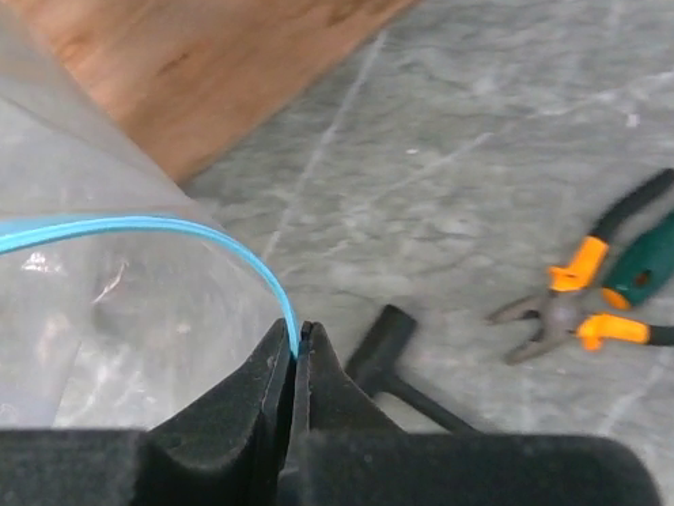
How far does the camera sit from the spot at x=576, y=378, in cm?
33.5
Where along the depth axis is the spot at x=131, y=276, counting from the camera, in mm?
353
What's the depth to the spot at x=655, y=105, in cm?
34.9
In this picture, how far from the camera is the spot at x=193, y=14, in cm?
35.5
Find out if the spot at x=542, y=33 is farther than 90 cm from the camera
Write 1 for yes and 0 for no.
0
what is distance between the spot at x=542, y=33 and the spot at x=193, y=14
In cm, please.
21.0
